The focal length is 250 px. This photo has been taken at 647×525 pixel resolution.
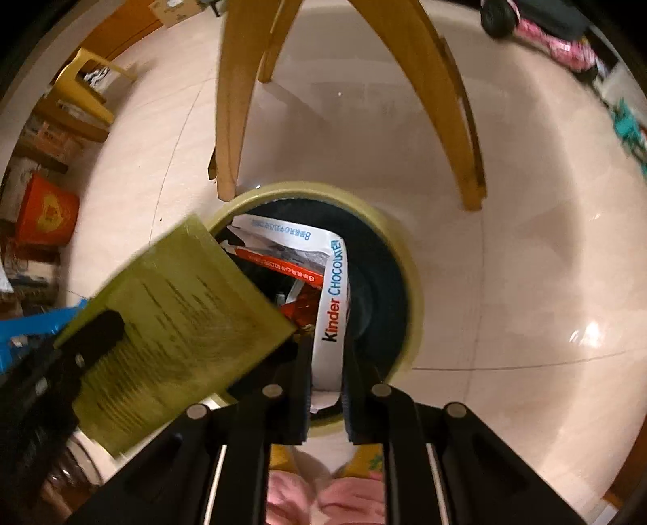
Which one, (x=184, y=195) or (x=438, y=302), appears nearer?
(x=438, y=302)

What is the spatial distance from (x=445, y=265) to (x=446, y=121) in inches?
11.33

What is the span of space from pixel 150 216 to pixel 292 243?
60.7 centimetres

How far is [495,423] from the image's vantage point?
38.5 cm

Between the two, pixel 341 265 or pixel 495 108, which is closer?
pixel 341 265

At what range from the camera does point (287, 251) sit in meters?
0.15

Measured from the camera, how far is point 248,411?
0.215ft

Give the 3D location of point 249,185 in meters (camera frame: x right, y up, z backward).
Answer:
(-0.162, 0.201, -0.492)

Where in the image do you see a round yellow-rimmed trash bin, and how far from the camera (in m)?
(415, 299), 0.201 m

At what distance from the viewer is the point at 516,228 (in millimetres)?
413

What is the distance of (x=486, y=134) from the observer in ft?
1.42

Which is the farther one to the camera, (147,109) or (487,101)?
(147,109)

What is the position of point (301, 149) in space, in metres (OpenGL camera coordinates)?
(-0.049, 0.279, -0.484)

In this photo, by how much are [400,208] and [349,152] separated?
162 mm

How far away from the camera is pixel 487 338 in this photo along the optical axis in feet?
1.34

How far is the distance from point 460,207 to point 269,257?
17.11 inches

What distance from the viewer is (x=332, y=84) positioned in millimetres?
490

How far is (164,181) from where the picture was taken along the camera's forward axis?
0.53m
